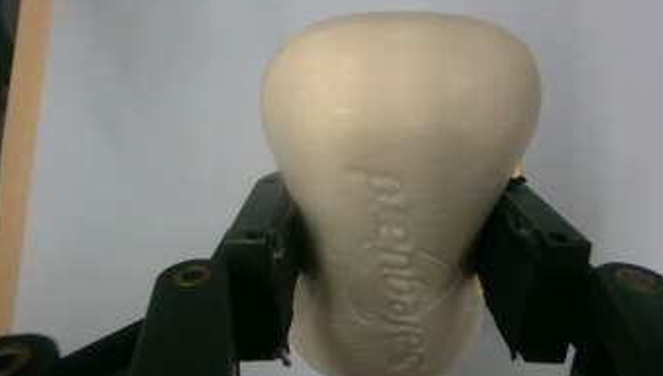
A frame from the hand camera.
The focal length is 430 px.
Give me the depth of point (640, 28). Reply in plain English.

The distance from the camera to point (640, 28) is 24.3 centimeters.

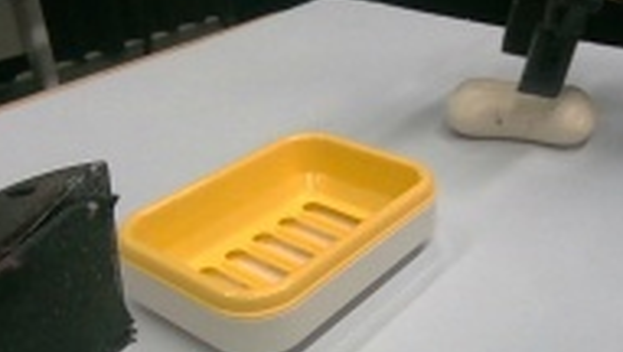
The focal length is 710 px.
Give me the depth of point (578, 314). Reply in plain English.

The distance from the camera to point (578, 314) is 28.9 centimeters.

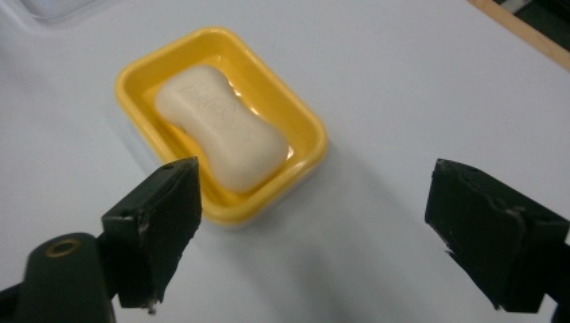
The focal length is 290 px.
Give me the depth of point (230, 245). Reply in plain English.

The distance from the camera to point (230, 245) is 19.1 centimeters.

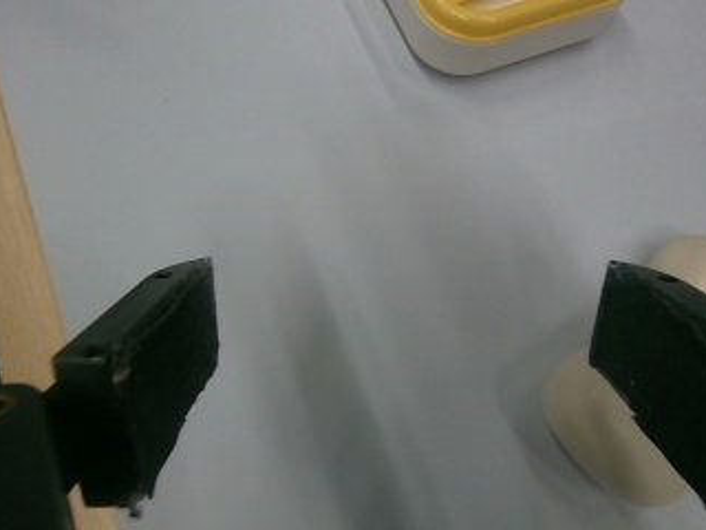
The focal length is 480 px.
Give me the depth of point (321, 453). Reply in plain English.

The distance from the camera to point (321, 453) is 16.2 centimeters.

